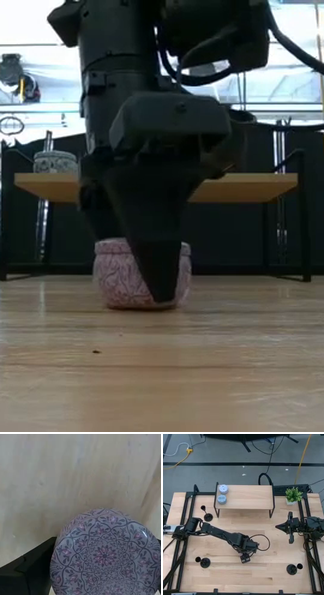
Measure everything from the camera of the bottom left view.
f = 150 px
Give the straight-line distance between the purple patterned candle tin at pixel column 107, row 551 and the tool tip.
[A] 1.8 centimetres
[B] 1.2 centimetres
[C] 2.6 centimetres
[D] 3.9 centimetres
[D] 3.9 centimetres

